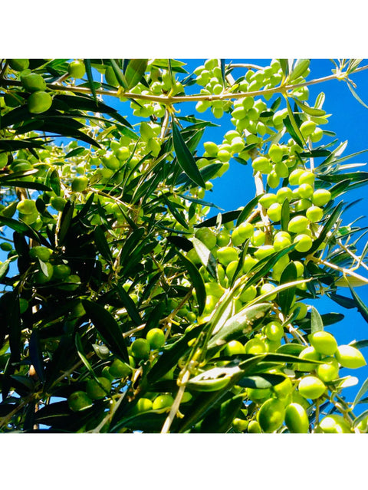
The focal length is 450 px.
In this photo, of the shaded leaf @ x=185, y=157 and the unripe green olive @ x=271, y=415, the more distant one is the shaded leaf.
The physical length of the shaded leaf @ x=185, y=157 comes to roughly 2 in.
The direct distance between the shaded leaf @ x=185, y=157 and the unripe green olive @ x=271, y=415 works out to 8 in.
